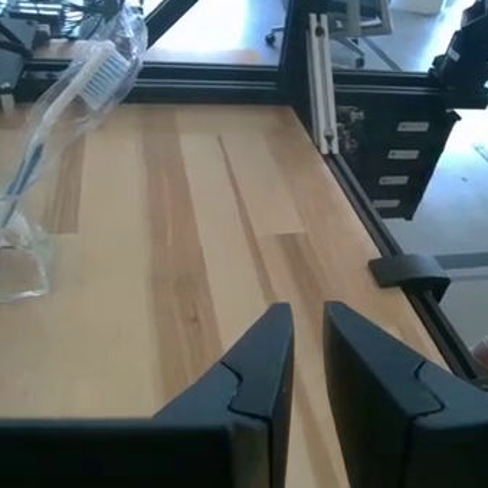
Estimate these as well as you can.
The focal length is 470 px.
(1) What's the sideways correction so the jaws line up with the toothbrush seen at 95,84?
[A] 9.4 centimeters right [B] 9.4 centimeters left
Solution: [B]
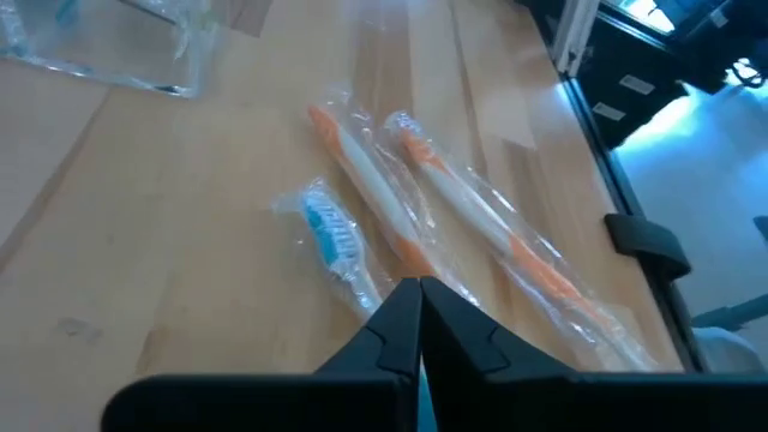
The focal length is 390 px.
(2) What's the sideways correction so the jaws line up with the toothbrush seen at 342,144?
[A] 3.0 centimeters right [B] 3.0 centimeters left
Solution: [B]
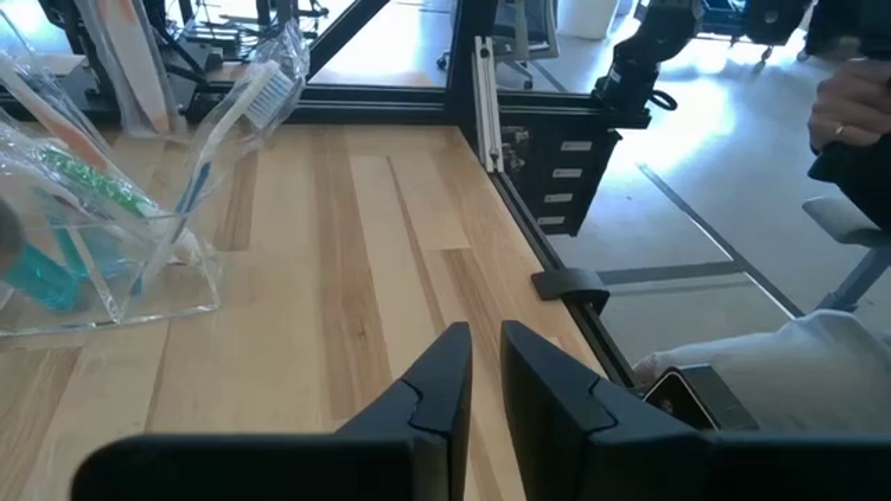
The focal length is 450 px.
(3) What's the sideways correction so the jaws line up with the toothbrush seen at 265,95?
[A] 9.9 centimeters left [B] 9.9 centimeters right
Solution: [A]
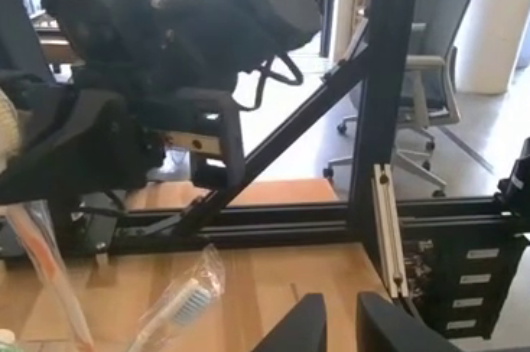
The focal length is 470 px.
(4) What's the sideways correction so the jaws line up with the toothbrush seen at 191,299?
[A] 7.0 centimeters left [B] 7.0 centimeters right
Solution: [A]
